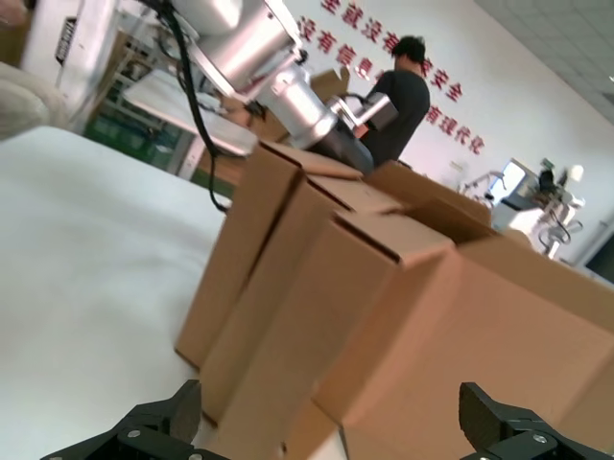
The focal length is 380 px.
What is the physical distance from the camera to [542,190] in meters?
3.219

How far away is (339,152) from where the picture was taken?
462 mm

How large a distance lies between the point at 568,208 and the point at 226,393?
136.93 inches

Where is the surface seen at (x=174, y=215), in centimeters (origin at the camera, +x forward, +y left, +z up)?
(65.2, 23.4, 3.0)

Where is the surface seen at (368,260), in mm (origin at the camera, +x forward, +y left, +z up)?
(232, -37, -17)

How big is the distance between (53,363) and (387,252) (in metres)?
0.288

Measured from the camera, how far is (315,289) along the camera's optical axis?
24.9 cm

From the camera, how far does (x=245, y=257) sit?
13.12 inches

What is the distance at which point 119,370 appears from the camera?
1.101 feet

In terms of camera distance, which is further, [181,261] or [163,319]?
[181,261]

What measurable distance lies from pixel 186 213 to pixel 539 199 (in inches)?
133.35

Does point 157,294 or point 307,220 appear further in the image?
point 157,294

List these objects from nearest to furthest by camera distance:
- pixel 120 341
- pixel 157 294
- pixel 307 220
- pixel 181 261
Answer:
1. pixel 307 220
2. pixel 120 341
3. pixel 157 294
4. pixel 181 261

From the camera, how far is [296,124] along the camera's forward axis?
17.25 inches

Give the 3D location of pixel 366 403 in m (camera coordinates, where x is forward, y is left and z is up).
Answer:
(0.422, -0.065, -0.194)

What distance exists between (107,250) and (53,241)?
60 millimetres

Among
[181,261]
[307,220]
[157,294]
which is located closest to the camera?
[307,220]

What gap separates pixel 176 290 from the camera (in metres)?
0.477

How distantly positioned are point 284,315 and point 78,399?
184 millimetres

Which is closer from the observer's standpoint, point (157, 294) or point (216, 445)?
point (216, 445)

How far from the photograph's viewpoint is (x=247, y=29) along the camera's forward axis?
0.376m

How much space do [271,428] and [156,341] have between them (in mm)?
179

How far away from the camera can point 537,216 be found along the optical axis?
3175 mm
